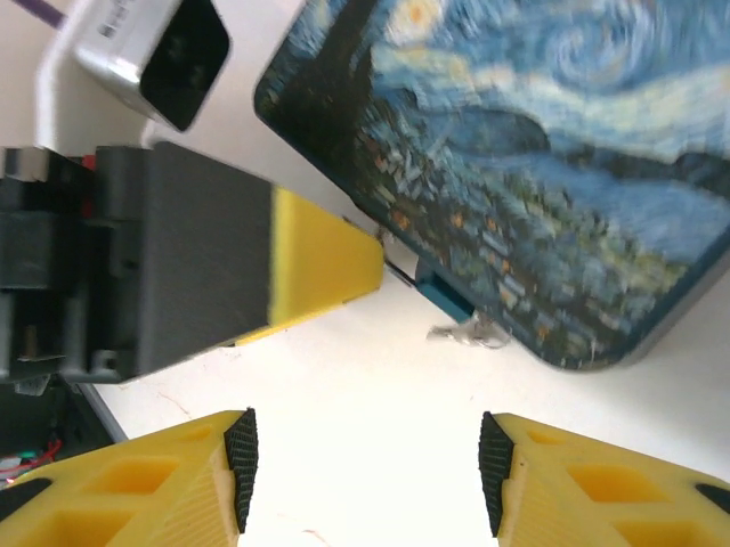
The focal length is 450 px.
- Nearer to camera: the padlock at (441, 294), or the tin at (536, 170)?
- the tin
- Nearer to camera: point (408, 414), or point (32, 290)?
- point (32, 290)
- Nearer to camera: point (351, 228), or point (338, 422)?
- point (351, 228)
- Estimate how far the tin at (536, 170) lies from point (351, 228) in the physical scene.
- 52 millimeters
